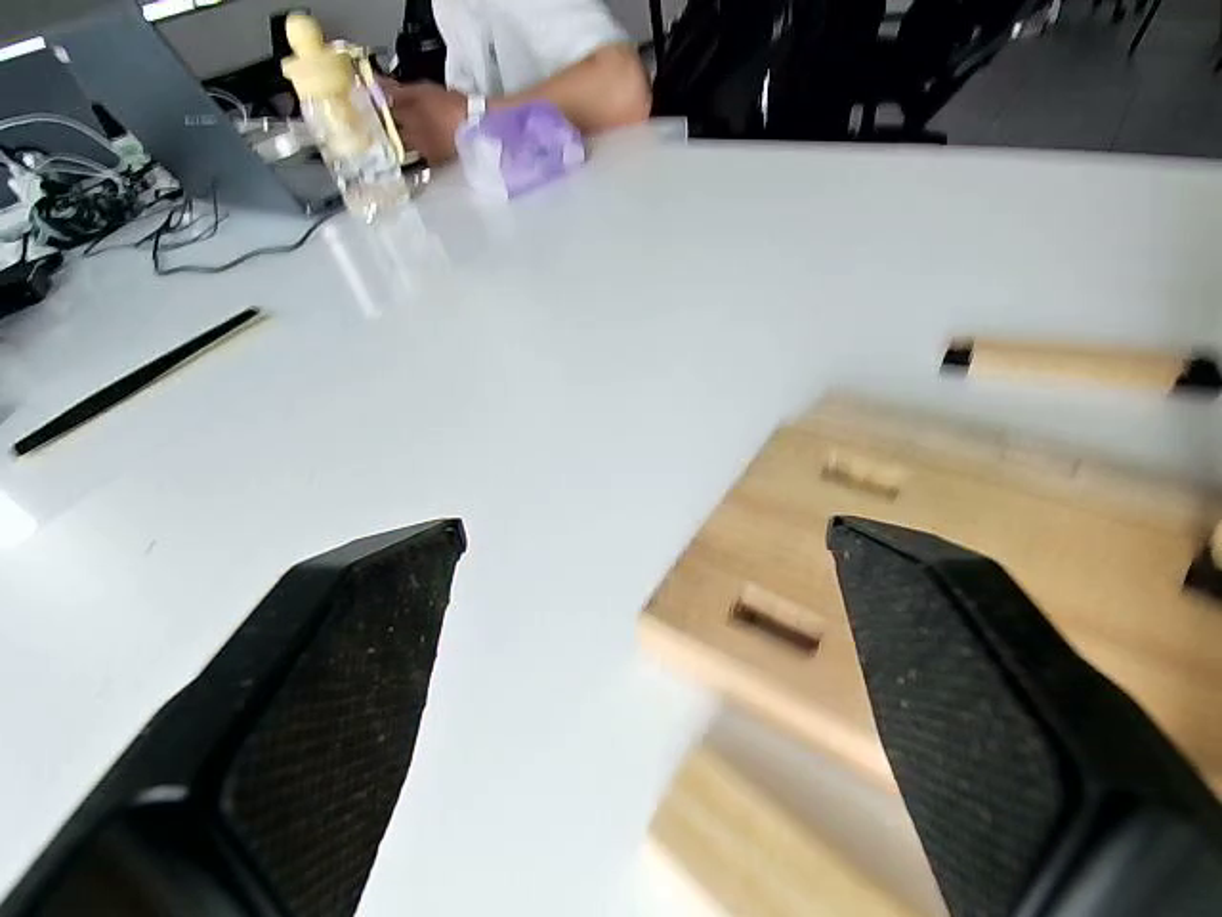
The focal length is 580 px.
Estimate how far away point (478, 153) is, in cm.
68.5
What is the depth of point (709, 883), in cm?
17.2
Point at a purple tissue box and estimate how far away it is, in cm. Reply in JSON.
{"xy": [520, 148], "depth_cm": 67.1}
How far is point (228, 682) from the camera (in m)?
0.055
